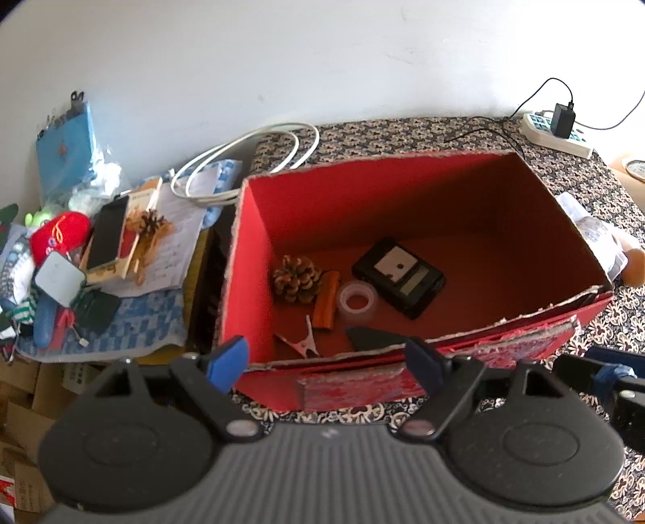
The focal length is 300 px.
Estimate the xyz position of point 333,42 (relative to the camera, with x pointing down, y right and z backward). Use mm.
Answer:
(-422, 0, -446)

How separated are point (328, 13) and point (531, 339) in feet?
1.888

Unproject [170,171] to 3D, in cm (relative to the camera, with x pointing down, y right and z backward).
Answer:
(-20.0, -33.7, -53.5)

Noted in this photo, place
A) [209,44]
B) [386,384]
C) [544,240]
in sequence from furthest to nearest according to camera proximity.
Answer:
[209,44] > [544,240] > [386,384]

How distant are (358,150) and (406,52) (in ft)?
0.769

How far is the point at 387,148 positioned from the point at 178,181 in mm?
411

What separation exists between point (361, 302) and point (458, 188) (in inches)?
6.52

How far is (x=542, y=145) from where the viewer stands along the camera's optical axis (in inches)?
18.83

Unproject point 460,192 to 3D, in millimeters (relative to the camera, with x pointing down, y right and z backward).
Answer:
(-84, 142, -309)

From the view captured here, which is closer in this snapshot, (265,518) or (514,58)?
(265,518)

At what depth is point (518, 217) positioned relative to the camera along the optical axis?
0.934 feet

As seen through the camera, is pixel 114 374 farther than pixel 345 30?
No

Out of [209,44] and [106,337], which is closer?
[106,337]

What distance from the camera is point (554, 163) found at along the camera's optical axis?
0.444 metres

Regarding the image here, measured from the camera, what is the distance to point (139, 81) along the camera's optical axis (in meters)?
0.442

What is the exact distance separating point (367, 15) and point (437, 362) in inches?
22.82

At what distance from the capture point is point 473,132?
516 millimetres

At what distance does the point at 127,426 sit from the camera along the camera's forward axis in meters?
0.050

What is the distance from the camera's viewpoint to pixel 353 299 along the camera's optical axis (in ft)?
1.055

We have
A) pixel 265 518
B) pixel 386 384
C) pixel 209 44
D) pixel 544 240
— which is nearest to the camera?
pixel 265 518

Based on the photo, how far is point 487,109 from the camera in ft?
1.792

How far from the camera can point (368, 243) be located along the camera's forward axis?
1.187 ft

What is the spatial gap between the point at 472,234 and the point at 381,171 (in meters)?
0.163
